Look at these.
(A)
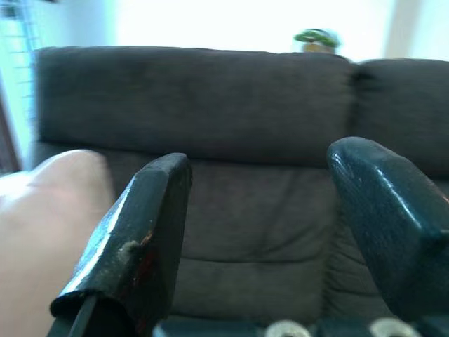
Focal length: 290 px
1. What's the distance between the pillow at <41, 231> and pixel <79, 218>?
approximately 5.4 centimetres
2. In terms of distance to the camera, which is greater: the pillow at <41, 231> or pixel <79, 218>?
pixel <79, 218>
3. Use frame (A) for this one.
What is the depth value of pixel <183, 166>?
approximately 8.5 centimetres
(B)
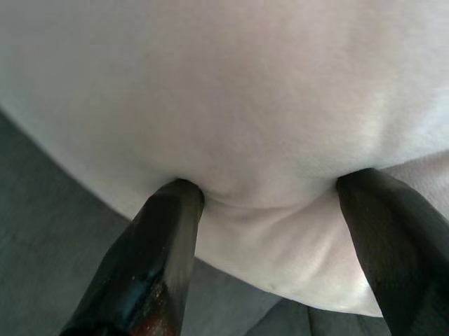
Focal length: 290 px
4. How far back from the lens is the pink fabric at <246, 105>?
approximately 6.9 centimetres
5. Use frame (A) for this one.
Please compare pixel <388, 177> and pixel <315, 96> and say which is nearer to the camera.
pixel <388, 177>
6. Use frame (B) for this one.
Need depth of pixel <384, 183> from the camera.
approximately 7.4 centimetres
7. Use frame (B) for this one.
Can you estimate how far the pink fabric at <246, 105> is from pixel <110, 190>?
approximately 6.1 centimetres
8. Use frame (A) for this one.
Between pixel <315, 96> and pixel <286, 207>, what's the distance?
approximately 21.6 centimetres
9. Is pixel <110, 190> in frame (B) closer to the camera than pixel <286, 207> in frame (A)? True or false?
true
